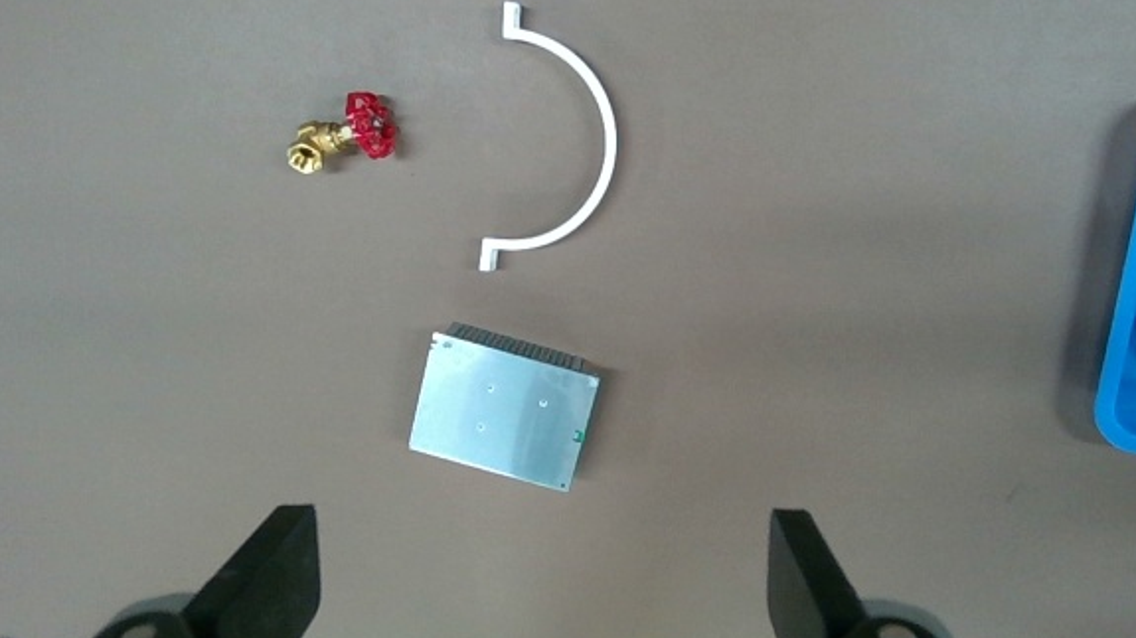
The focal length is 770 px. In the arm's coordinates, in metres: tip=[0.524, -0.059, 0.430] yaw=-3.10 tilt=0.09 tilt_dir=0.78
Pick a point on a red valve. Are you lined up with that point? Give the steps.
Red valve: at (372, 123)
Spot straight below the gripper: (615, 257)
Gap right in the image ≈ -0.171 m
Gap up in the image ≈ 0.106 m
Image right, in the arm's axes = (cos(yaw), sin(yaw)) = (cos(-3.10), sin(-3.10)) = (-0.999, -0.042)
Image up, in the arm's axes = (-sin(yaw), cos(yaw)) = (0.042, -0.999)
Move = gap right · image right + gap up · image up = -0.171 · (-0.999, -0.042) + 0.106 · (0.042, -0.999) = (0.175, -0.099) m
Goal = tip + move = (0.524, -0.059) + (0.175, -0.099) = (0.699, -0.158) m
Distance to move = √(0.175² + (-0.099)²) = 0.201 m
Lined up (within 0.02 m)? 0.201 ≥ 0.02, so no
